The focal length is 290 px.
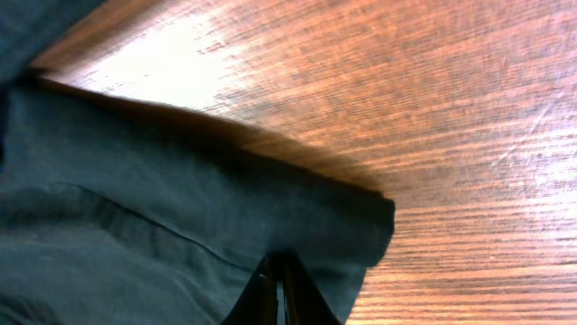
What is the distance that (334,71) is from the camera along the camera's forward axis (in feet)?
0.279

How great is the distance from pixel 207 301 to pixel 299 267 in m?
0.082

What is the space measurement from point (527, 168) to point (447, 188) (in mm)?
21

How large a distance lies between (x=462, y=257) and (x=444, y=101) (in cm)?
5.6

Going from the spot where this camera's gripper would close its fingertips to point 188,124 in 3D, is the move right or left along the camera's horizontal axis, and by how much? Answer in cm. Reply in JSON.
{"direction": "left", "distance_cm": 3.5}

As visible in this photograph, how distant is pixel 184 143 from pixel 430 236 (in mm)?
93

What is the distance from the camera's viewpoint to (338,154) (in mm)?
96

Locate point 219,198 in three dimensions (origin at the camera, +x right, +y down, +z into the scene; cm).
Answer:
(-2.5, 1.4, 10.9)

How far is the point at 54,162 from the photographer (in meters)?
0.123

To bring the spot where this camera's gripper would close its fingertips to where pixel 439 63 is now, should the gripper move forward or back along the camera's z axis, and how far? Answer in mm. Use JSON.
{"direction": "back", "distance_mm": 17}

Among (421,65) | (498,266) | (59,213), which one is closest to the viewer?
(421,65)

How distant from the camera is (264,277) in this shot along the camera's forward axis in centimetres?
7.5

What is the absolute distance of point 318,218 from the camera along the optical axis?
10.2cm

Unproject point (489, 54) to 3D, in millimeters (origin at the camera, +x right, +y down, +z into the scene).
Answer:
(52, -27, 74)

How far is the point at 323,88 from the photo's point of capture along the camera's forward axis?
0.288 ft

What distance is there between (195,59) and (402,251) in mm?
98

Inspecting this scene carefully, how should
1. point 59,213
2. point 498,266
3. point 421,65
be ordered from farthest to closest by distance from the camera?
point 59,213 → point 498,266 → point 421,65

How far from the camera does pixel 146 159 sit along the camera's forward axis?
0.362ft

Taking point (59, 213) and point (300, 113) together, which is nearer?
point (300, 113)

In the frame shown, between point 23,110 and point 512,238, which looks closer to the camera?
point 512,238

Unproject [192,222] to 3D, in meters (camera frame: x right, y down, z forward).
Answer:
(-0.038, 0.025, 0.118)

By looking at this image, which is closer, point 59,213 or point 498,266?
point 498,266

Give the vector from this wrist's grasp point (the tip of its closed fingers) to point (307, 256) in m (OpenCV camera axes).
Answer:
(0.008, 0.001, 0.015)

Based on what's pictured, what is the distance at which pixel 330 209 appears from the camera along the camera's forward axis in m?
0.101

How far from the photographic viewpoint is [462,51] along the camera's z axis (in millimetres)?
75

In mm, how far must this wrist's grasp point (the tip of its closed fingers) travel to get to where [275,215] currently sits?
19

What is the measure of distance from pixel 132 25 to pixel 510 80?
0.112 metres
